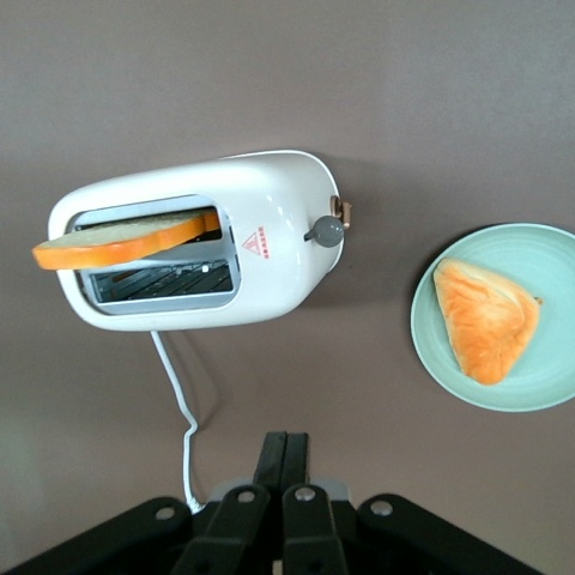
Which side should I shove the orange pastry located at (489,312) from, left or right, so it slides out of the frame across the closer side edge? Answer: left
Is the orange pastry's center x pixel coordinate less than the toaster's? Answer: no
